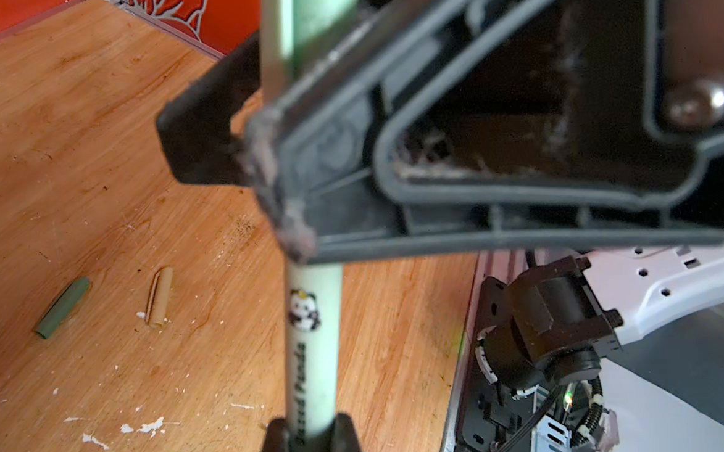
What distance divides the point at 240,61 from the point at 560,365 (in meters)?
0.377

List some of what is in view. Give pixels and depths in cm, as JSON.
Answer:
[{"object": "pale green pen", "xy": [314, 359], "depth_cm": 8.2}, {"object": "dark green cap", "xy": [63, 308], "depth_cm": 34.8}]

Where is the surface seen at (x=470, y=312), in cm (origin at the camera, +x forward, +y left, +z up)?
(52.2, -12.3, -9.4)

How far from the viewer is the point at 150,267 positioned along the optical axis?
16.00 inches

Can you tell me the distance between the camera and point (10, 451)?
290mm

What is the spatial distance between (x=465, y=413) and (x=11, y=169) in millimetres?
537

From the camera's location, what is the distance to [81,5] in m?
0.592

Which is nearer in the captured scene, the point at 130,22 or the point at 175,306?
the point at 175,306

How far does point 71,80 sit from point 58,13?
156 mm

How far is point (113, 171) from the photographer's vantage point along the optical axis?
45.1 cm

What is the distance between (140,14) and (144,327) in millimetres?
562

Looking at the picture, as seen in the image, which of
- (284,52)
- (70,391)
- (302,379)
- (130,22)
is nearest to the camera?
(284,52)

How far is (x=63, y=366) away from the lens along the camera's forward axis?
1.086ft

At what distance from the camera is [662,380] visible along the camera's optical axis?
0.562 m

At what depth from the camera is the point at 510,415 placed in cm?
44.9

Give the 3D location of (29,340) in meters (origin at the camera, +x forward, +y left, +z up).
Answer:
(0.331, 0.291, -0.094)

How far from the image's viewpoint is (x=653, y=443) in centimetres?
50.4

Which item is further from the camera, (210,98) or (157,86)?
(157,86)
